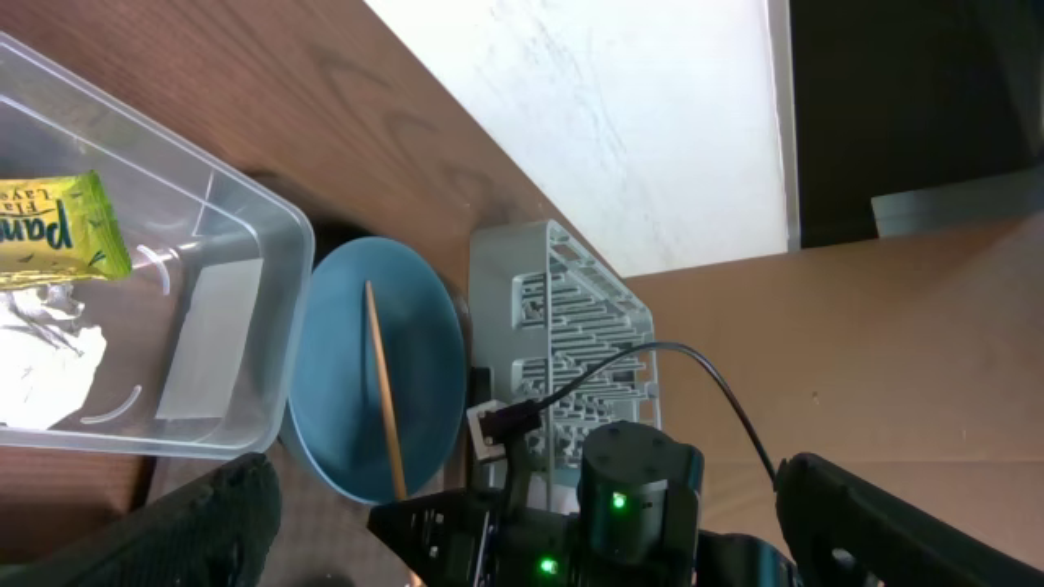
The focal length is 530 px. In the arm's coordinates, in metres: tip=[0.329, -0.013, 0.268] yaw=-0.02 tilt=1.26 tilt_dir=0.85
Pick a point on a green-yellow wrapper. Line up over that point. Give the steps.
Green-yellow wrapper: pixel (59, 230)
Spot straight below the gripper: left of the picture
Offset right in the picture: about 0.004 m
Offset up in the picture: about 0.103 m
Picture right, in the arm's axes = (cos(yaw), sin(yaw)) = (cos(-0.02), sin(-0.02)) = (1.000, -0.020)
Picture up, in the arm's axes = (-sin(yaw), cos(yaw)) = (0.020, 1.000)
Move = offset right * picture right + offset up * picture up = 0.004 * (1.000, -0.020) + 0.103 * (0.020, 1.000) = (0.006, 0.103) m
Target = tip + move = (0.329, -0.013) + (0.006, 0.103) = (0.335, 0.090) m
Distance to move = sqrt(0.006^2 + 0.103^2) = 0.103 m
Lined up already (within 0.02 m)? 0.103 >= 0.02, so no
